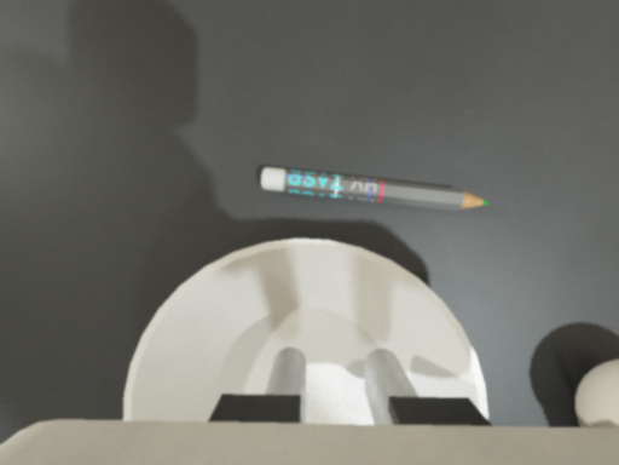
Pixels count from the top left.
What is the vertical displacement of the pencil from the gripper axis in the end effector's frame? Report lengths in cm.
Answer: Offset is 7.7 centimetres up.
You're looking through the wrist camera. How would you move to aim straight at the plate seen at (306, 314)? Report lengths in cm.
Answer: 1.2 centimetres left and 2.1 centimetres up, roughly.
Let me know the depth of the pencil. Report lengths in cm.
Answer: 14.0 centimetres, roughly.
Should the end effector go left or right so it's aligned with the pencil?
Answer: The pencil? right.
